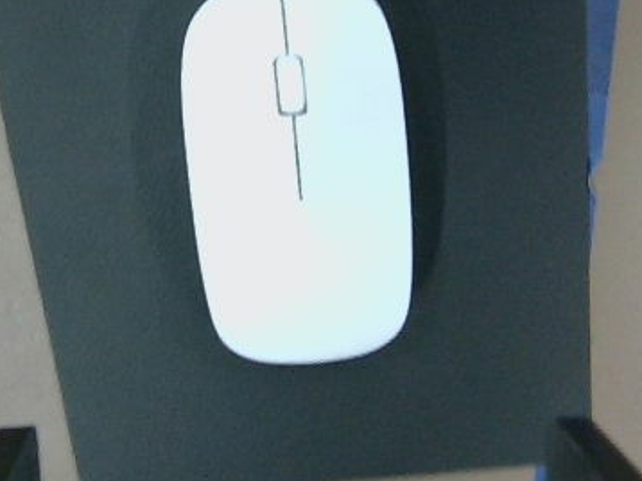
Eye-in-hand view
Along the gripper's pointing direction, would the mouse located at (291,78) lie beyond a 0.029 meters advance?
yep
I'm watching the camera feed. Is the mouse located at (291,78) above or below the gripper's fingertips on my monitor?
above
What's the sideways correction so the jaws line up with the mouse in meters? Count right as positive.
+0.005
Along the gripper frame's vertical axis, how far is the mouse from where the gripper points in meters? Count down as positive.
-0.069
